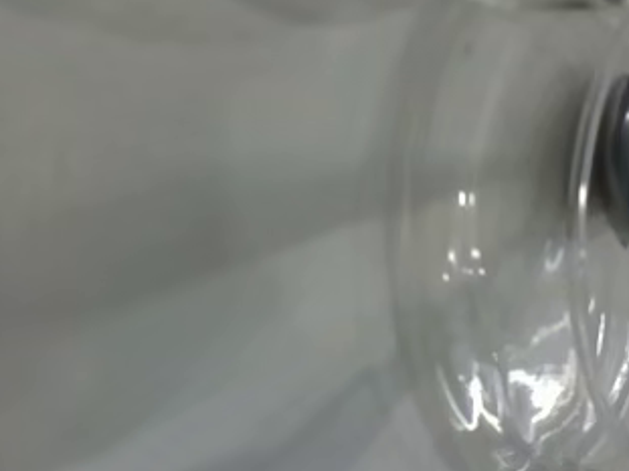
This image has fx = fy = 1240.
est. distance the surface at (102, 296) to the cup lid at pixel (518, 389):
0.089 m
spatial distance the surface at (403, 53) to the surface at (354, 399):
0.050 m
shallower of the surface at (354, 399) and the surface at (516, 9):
the surface at (354, 399)
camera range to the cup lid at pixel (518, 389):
0.203 m
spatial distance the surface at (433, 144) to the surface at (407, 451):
0.046 m
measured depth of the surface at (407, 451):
0.179 m
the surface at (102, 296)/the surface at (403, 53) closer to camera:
the surface at (102, 296)
